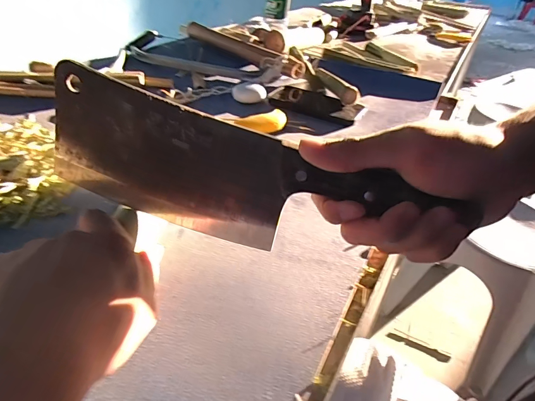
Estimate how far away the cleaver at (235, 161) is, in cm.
24.2
